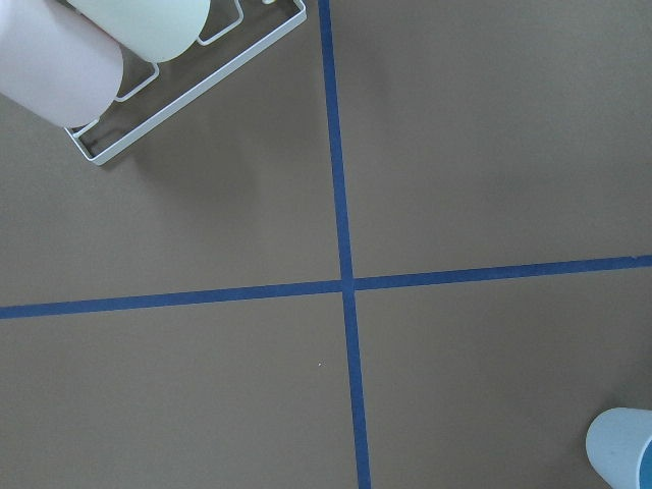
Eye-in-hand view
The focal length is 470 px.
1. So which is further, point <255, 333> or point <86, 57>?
point <255, 333>
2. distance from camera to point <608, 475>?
33.2 centimeters
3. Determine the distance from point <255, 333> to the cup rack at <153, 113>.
21.0 centimeters
